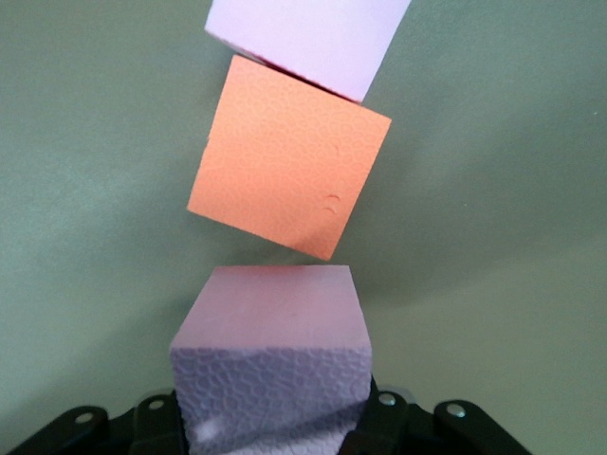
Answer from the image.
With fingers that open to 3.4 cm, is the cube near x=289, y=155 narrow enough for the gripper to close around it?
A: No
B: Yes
A
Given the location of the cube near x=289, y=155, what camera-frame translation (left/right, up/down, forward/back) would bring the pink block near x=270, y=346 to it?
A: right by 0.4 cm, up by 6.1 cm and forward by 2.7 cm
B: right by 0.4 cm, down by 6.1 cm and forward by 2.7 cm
A
